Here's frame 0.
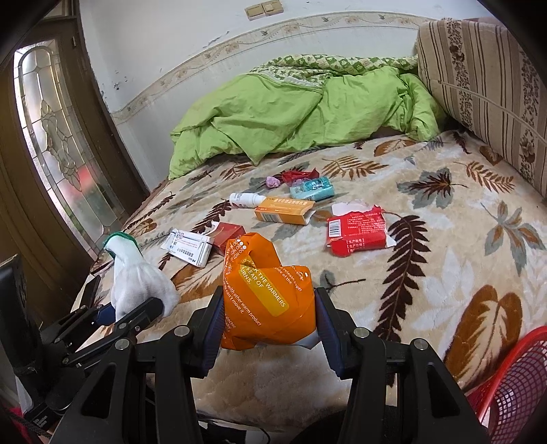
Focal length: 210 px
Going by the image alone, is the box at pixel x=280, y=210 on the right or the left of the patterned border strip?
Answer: right
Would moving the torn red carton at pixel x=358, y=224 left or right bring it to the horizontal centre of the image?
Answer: left
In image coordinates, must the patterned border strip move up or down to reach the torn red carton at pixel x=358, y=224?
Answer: down
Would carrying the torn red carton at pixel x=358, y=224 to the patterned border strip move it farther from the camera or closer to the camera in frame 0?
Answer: farther
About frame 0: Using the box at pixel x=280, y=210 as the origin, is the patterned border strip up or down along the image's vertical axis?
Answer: up
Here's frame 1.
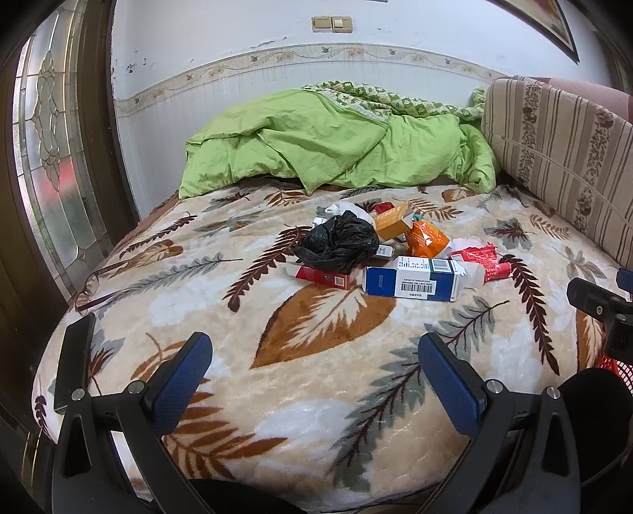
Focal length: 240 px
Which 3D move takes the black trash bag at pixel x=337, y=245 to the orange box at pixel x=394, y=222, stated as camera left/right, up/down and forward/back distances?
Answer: 79mm to the right, 34mm up and 34mm forward
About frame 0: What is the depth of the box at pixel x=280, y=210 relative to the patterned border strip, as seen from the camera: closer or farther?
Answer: closer
